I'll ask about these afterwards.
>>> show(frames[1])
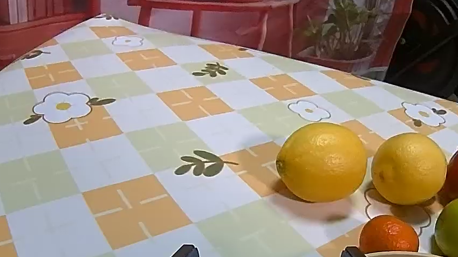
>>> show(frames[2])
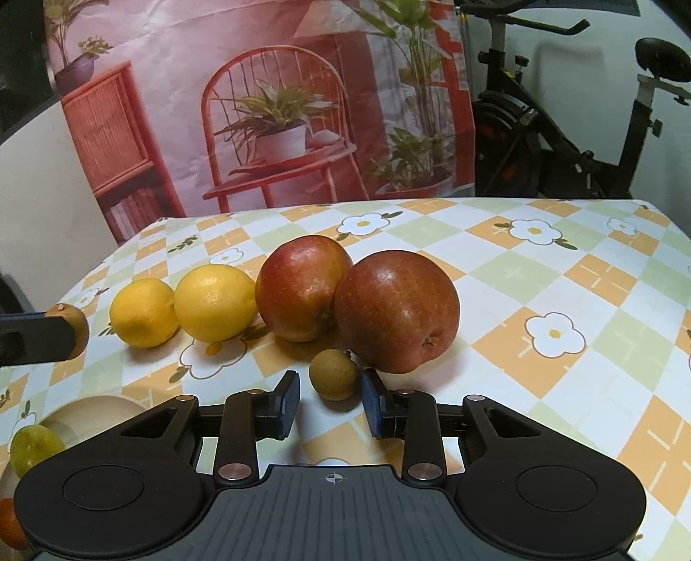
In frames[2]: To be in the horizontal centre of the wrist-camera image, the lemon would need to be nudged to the right.
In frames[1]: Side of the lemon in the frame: right.
